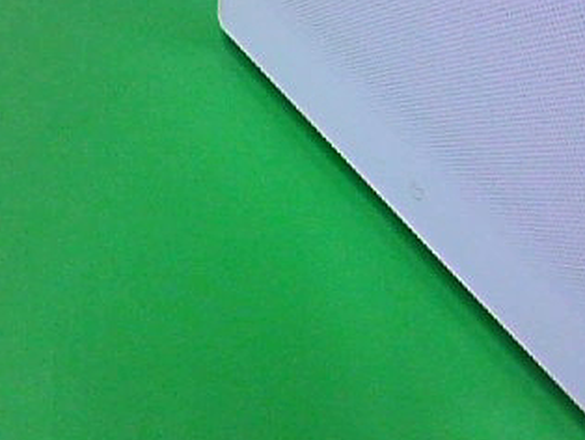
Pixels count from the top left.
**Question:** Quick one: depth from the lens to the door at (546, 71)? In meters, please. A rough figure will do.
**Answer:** About 0.34 meters

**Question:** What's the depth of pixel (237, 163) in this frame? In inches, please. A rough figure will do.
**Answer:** About 19 inches

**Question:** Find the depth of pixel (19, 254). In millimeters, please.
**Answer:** About 445 millimeters

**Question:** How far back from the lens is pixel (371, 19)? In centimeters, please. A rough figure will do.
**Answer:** About 42 centimeters

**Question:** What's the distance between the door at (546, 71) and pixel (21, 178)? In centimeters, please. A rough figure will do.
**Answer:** About 27 centimeters

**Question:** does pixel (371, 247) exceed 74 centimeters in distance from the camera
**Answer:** No

